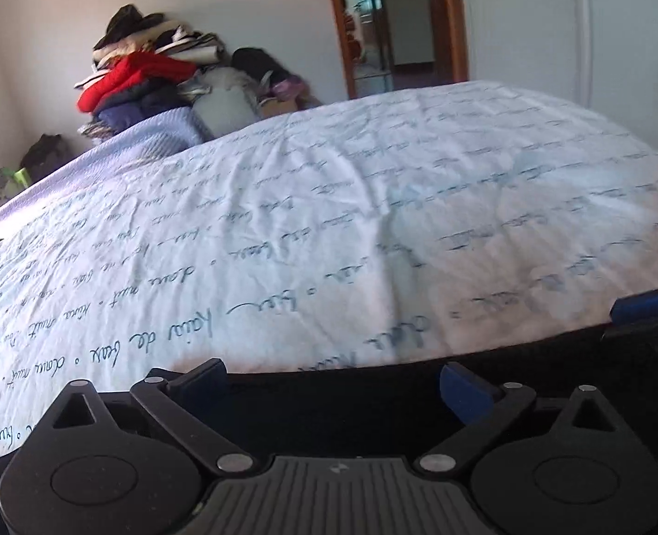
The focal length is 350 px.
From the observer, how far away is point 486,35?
104.2cm

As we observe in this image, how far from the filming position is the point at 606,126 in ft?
1.157

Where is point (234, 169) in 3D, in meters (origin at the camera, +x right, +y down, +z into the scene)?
(-0.125, -0.130, 0.432)

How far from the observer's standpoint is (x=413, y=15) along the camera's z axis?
3.137 meters

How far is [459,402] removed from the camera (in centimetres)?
11.0

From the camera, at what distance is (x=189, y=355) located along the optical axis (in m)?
0.208

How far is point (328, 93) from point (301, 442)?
2.554m

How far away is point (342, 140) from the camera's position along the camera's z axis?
1.413 ft

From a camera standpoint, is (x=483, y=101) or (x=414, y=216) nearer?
(x=414, y=216)

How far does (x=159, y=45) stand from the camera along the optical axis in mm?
1518

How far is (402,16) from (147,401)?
4.351 metres

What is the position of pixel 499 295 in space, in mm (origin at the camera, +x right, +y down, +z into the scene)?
(106, 17, 196)

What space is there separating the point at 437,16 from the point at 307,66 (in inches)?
40.04

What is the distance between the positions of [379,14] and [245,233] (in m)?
4.169

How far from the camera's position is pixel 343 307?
0.214 m

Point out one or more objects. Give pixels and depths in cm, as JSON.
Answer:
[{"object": "black pants", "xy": [343, 411], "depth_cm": 14.9}, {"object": "white quilt", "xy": [343, 213], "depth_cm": 29.5}, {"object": "red jacket", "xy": [133, 77], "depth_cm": 136.3}, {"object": "wooden-framed doorway", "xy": [397, 27], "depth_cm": 325.7}]

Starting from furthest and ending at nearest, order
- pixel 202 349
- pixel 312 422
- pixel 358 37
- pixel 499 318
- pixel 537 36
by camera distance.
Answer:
pixel 358 37 → pixel 537 36 → pixel 202 349 → pixel 499 318 → pixel 312 422

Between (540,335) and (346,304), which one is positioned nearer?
(540,335)
